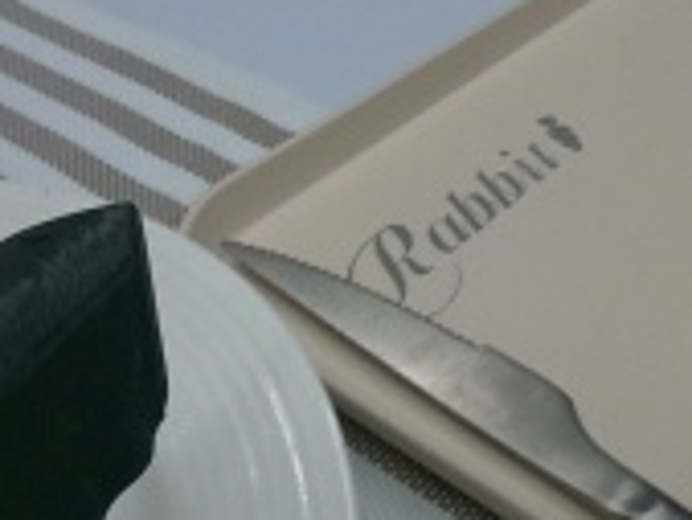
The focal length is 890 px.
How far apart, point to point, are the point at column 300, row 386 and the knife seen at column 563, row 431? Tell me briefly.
approx 6.0 centimeters
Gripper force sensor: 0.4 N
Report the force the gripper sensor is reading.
The gripper force sensor reads 0.4 N.
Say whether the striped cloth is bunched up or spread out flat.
The striped cloth is spread out flat.
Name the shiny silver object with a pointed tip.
It is a metal knife.
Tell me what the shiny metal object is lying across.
the beige tray
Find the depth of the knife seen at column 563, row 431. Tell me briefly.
18.5 centimeters from the camera.
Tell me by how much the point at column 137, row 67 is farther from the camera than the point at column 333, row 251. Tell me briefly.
8.2 centimeters farther.
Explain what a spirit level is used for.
A spirit level is used to check whether a surface is exactly horizontal or vertical.
